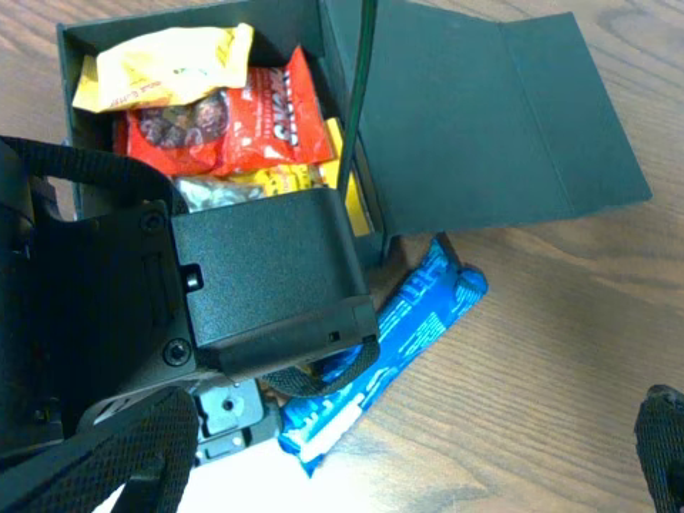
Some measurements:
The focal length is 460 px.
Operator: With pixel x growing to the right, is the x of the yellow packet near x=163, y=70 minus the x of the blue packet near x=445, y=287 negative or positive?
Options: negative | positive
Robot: negative
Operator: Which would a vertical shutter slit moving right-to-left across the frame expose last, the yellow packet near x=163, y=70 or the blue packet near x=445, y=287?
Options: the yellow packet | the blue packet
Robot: the yellow packet
